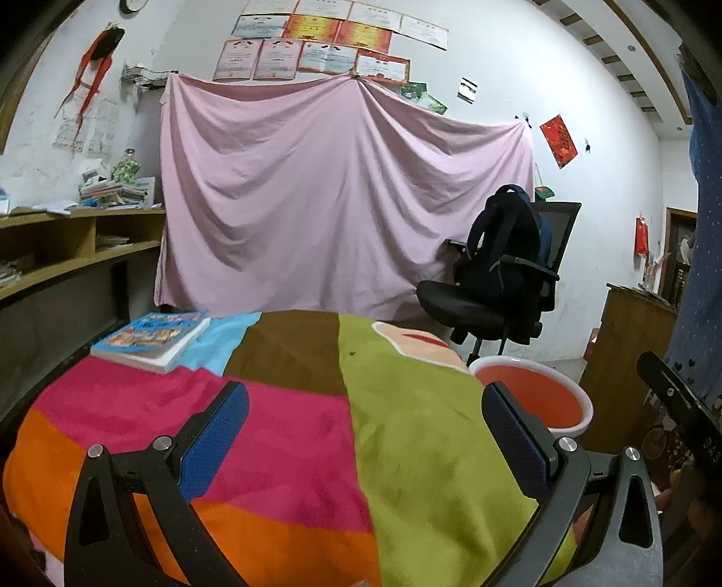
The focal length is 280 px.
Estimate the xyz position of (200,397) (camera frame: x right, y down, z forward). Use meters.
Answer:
(-0.164, 0.093, 0.234)

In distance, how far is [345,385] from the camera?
311 millimetres

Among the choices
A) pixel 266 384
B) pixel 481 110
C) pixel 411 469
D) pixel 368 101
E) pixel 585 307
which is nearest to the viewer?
pixel 411 469

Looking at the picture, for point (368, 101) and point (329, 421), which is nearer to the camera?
point (329, 421)

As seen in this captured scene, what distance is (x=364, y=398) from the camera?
0.287 metres

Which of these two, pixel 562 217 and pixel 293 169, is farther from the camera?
pixel 293 169

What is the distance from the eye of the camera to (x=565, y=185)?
135.8 cm

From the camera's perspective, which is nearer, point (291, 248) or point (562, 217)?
point (562, 217)

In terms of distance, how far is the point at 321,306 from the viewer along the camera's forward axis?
126.3 centimetres

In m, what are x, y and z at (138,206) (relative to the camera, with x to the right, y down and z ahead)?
(-0.846, -0.371, 0.737)

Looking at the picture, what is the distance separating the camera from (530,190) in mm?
1229

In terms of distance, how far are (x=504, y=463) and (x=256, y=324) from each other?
0.422 m

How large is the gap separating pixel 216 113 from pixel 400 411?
128.2cm

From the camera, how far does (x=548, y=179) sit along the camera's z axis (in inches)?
51.86

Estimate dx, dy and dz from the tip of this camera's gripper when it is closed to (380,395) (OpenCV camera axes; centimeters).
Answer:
(2.0, 6.6, 16.6)

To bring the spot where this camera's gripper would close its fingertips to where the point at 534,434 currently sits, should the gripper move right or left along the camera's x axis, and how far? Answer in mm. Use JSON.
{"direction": "right", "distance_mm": 54}

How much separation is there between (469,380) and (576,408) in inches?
11.47

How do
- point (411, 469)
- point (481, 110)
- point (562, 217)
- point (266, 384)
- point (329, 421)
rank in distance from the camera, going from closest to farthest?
point (411, 469) → point (329, 421) → point (266, 384) → point (562, 217) → point (481, 110)

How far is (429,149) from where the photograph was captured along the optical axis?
3.732 ft

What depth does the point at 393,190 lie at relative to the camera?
1165 millimetres

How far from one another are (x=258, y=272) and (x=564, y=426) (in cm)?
118.0

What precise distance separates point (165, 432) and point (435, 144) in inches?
55.26

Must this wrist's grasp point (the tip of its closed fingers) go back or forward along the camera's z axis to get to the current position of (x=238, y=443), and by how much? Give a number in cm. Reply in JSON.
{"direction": "forward", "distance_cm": 6.1}

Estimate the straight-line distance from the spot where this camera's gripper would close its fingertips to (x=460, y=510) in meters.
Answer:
0.135

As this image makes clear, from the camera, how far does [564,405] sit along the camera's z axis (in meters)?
0.441

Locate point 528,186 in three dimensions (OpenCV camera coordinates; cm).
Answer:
(91.3, -65.4, 123.0)

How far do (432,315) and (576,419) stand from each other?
620 mm
